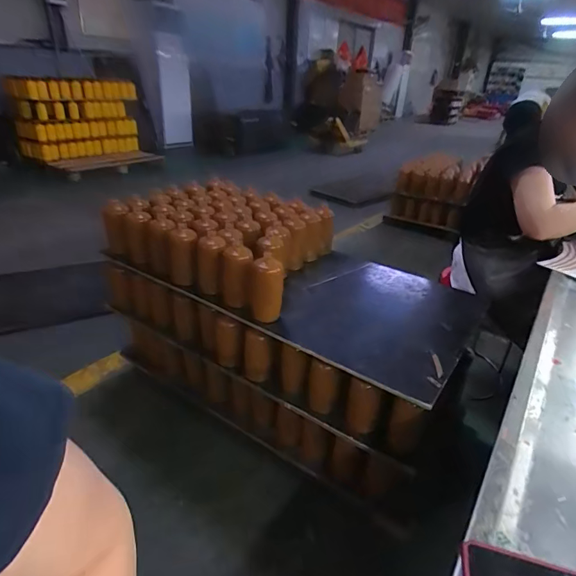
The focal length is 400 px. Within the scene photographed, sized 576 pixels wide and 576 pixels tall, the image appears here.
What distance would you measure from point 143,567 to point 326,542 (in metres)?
0.474

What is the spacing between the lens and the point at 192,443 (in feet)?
4.294

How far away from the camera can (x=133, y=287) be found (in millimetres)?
1440

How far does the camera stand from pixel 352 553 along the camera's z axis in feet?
3.211

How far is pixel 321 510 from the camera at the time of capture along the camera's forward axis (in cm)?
105.7

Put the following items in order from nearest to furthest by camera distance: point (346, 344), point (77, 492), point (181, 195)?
point (77, 492), point (346, 344), point (181, 195)

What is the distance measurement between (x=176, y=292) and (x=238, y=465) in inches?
22.20

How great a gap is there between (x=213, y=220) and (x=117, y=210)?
1.117ft

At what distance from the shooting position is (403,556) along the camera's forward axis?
0.945 meters

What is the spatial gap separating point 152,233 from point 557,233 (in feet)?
3.967

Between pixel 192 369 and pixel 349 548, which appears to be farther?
pixel 192 369

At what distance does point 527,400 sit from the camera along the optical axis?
23.99 inches

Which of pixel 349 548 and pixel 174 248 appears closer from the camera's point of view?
pixel 349 548

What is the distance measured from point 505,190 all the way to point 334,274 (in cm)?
63.4

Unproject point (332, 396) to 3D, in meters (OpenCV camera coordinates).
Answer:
(0.112, 0.271, 1.004)

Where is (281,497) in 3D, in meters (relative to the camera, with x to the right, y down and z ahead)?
(-0.017, 0.576, 1.104)

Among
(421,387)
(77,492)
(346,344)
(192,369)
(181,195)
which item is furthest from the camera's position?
(181,195)

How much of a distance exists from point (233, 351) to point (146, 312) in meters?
0.425

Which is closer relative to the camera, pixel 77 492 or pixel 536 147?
pixel 77 492

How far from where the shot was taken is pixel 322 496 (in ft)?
3.533

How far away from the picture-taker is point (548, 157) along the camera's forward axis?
50.02 inches

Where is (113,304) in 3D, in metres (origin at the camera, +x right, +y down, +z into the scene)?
(-0.667, 0.065, 1.536)

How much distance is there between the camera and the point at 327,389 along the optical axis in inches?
39.65
